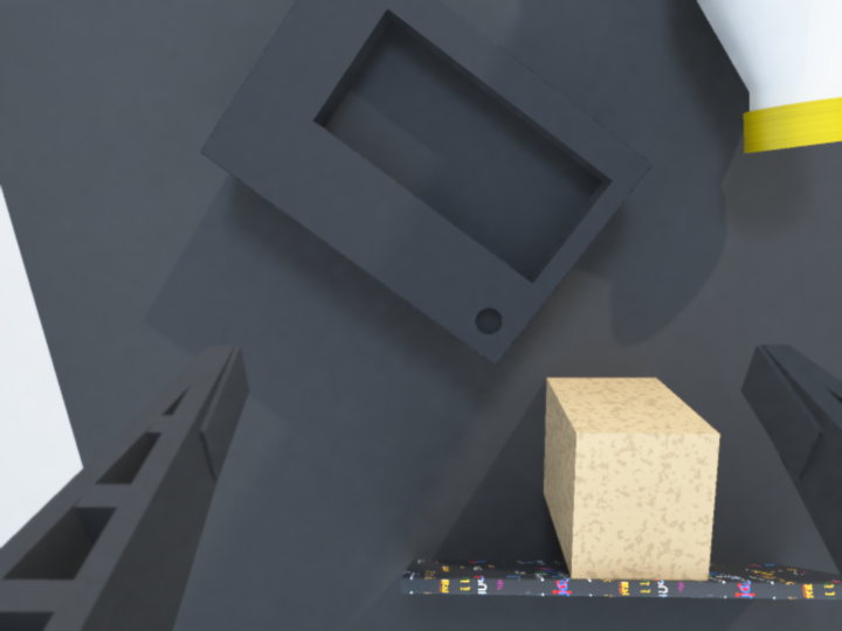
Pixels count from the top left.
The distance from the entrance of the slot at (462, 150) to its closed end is 14 millimeters.
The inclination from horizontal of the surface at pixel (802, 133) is 20 degrees.
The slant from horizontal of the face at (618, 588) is 27 degrees.
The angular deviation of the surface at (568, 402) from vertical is 0 degrees.
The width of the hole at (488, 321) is 9 millimeters.
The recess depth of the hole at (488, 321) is 4 millimeters.
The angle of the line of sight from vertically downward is 11 degrees.
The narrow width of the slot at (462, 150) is 41 millimeters.
